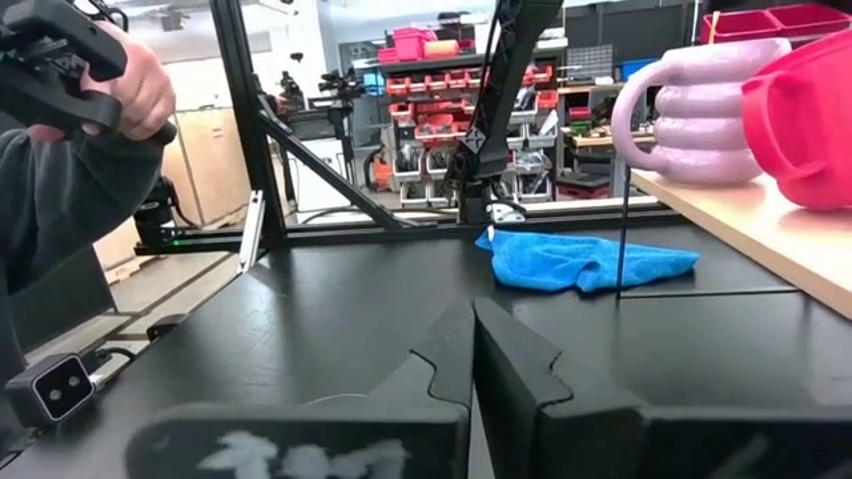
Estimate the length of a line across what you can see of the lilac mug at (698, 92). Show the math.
Real size ≈ 10.3 cm
Edges: (677, 181), (710, 45)
Size in pixels = sqrt((710 - 677)^2 + (181 - 45)^2) = 140 px
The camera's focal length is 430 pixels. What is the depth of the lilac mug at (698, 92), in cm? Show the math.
Depth = focal length * real size / size in pixels = 430 * 10.3 / 140 = 31.6 cm
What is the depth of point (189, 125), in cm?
359.4
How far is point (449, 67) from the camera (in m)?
2.413
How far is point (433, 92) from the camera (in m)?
2.438
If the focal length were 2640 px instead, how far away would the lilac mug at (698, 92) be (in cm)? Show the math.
Depth = focal length * real size / size in pixels = 2640 * 10.3 / 140 = 194.2 cm
